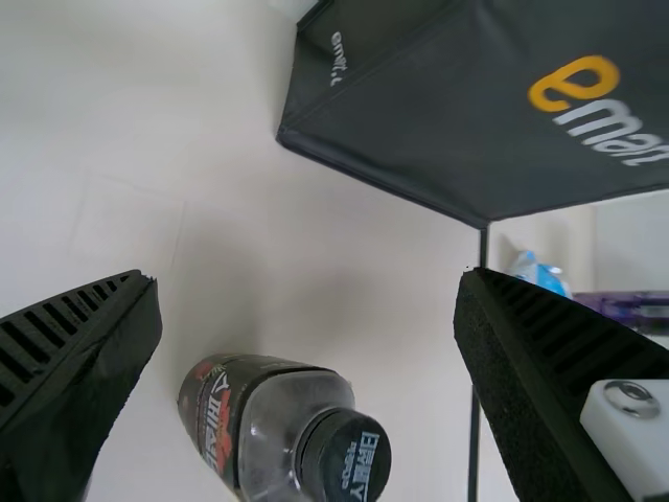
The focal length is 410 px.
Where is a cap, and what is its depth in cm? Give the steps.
Location: (342, 455)
Opposite edges: (296, 454), (390, 454)
Apparent span = 390 - 296 = 94 px
True span ~ 4.1 cm
Depth = focal length * true span / apparent span = 410 * 4.1 / 94 = 17.9 cm
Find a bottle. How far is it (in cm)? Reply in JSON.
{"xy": [275, 424], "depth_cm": 18.5}
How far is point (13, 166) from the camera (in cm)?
24.5
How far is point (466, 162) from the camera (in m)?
0.358
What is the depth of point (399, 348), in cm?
41.1
